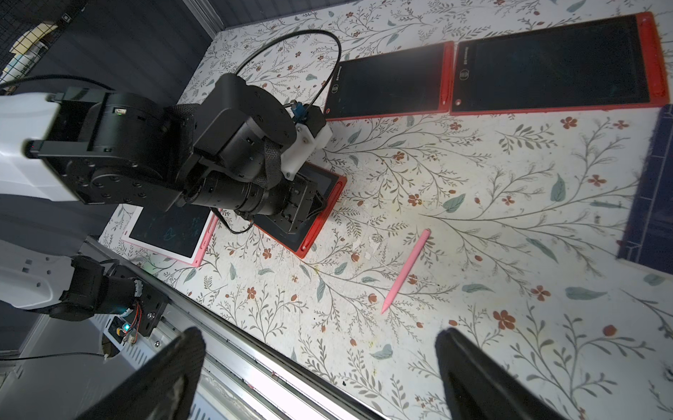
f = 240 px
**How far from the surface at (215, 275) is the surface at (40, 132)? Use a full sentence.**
distance from the surface at (40, 132) to the surface at (215, 275) is roughly 0.322 meters

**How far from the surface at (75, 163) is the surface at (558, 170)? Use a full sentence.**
distance from the surface at (558, 170) to the surface at (75, 163) is roughly 0.468 meters

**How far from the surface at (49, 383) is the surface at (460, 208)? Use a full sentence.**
distance from the surface at (460, 208) to the surface at (49, 383) is roughly 0.836 meters

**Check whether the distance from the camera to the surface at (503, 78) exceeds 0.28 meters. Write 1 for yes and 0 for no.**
1

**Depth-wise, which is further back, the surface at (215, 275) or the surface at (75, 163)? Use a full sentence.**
Between the surface at (215, 275) and the surface at (75, 163), the greater distance from the camera belongs to the surface at (215, 275).

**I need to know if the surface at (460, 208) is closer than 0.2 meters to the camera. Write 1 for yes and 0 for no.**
0

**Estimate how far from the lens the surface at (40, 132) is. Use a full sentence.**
From where the picture was taken, the surface at (40, 132) is about 0.146 meters away.

